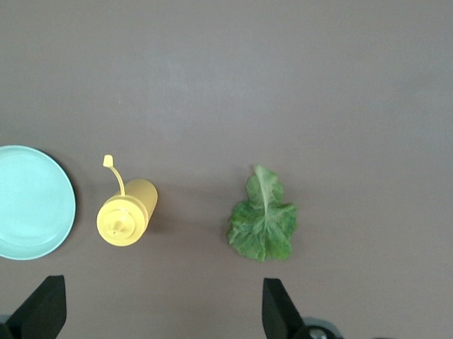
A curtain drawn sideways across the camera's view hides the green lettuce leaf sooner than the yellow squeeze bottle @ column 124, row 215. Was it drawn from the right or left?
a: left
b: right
b
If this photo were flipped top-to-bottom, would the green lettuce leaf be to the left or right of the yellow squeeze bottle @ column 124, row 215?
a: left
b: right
b
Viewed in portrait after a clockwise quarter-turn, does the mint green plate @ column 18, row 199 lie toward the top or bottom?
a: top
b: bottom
a
